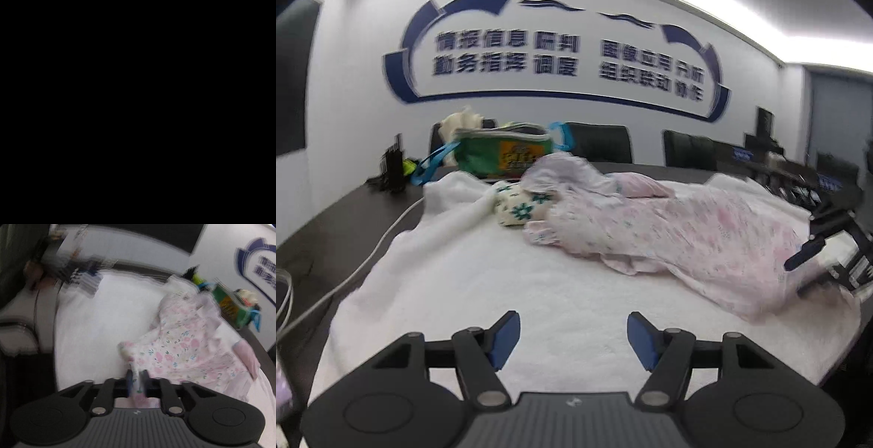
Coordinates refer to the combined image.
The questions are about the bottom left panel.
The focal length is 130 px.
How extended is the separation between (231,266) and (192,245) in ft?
3.034

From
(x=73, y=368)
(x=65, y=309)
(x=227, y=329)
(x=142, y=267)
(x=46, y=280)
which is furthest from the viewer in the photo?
(x=142, y=267)

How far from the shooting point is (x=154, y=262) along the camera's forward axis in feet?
7.071

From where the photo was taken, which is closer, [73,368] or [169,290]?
[73,368]

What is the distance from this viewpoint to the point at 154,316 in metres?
0.397

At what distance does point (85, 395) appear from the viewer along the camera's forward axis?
0.221ft

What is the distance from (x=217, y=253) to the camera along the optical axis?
2029 mm

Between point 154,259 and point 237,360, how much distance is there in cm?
230.9

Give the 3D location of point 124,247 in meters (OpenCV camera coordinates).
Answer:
(-0.222, -1.443, 1.776)

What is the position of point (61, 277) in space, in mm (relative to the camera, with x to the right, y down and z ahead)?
(-168, -131, 232)

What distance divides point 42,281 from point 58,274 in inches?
2.50

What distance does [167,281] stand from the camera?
74.8 centimetres

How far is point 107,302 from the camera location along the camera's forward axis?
37.8 centimetres

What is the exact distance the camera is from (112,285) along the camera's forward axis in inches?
18.74

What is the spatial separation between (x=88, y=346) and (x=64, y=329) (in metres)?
0.074

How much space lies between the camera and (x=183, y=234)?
5.966 ft

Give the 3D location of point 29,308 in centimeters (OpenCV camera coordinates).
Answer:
(-137.3, -37.2, 120.9)

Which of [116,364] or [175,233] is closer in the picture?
[116,364]

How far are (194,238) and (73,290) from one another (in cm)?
278.0

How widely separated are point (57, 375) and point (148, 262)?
95.48 inches

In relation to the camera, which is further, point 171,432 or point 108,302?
point 108,302

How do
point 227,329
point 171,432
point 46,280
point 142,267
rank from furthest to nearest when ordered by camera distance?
point 142,267
point 227,329
point 46,280
point 171,432

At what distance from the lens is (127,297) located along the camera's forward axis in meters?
0.433
